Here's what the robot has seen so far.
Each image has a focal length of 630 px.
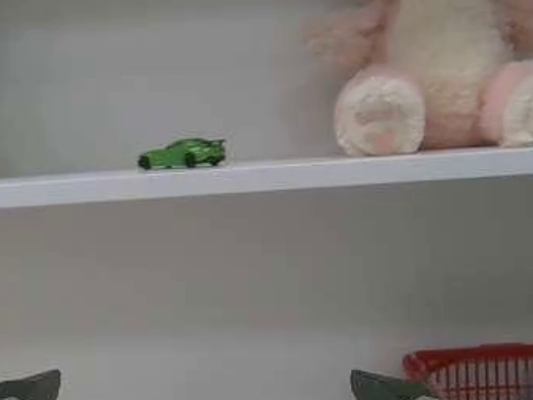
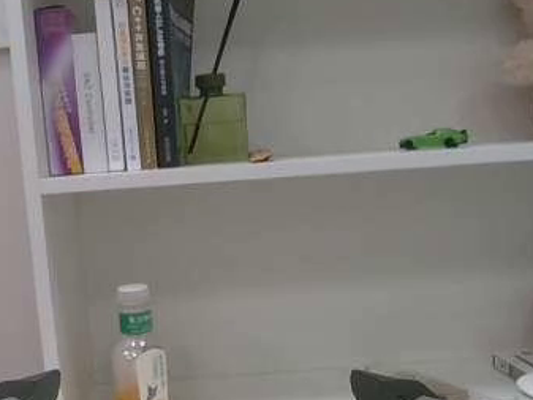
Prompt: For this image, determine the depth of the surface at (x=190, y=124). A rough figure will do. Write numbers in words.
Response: Eight hundred twenty-six millimetres.

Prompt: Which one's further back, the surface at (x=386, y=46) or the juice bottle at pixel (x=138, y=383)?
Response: The surface at (x=386, y=46).

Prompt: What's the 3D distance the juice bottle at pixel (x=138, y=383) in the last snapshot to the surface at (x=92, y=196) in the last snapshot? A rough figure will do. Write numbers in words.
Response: Three hundred twenty-seven millimetres.

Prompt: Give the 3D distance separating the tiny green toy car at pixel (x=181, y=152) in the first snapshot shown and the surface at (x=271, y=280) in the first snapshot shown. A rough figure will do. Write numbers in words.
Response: Two hundred forty-eight millimetres.

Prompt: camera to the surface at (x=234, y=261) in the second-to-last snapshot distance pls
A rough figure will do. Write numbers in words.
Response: Seven hundred thirteen millimetres.

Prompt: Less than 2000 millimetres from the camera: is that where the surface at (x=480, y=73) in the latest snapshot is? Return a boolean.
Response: True

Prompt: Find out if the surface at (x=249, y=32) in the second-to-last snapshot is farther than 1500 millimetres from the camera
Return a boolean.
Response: False

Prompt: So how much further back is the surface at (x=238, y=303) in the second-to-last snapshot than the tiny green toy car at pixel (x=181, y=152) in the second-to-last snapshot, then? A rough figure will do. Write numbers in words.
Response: One hundred ninety-five millimetres.

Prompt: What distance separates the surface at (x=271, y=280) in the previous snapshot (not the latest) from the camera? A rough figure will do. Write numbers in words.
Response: Seven hundred eighteen millimetres.

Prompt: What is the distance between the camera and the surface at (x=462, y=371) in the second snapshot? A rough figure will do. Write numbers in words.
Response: Nine hundred ninety-seven millimetres.

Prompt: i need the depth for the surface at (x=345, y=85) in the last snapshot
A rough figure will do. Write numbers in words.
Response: Nine hundred seventy-six millimetres.

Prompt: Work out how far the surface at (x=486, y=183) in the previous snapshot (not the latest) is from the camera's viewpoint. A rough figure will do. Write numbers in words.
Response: Seven hundred twenty-six millimetres.

